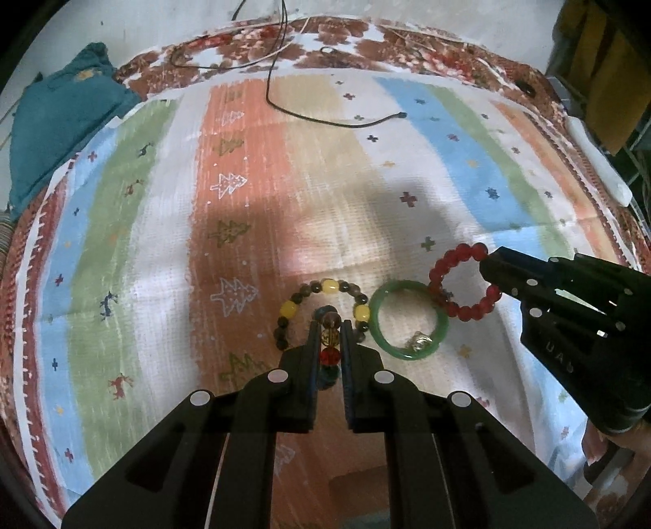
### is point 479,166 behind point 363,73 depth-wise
No.

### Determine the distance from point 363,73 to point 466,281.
18.1 inches.

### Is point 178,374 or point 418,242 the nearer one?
Point 178,374.

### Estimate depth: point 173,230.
8.5 inches.

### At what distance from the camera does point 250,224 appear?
9.1 inches.

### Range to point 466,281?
8.9 inches.

